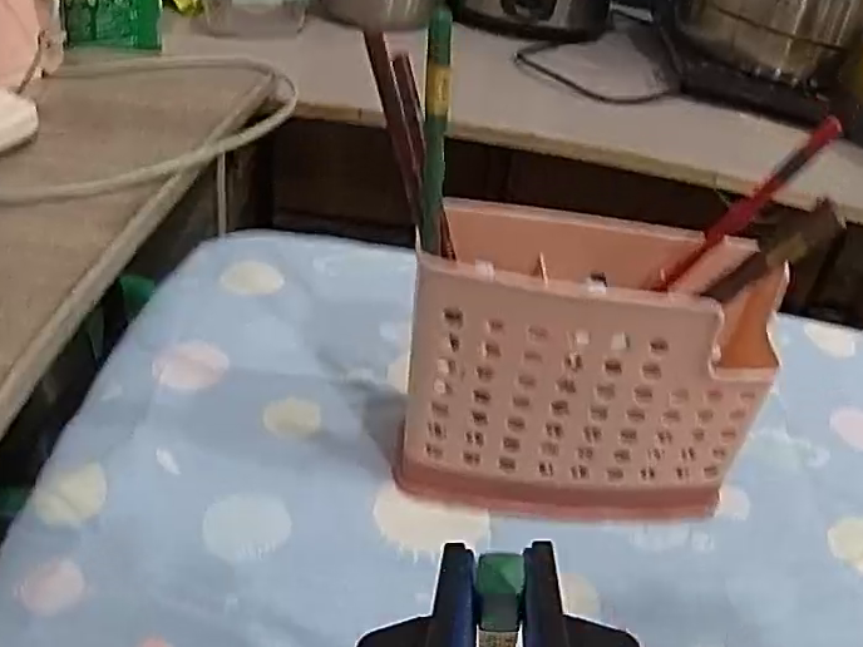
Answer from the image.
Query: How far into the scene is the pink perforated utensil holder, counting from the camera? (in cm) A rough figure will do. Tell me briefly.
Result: That's 36 cm.
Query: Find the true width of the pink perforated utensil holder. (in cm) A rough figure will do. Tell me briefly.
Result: 18 cm, roughly.
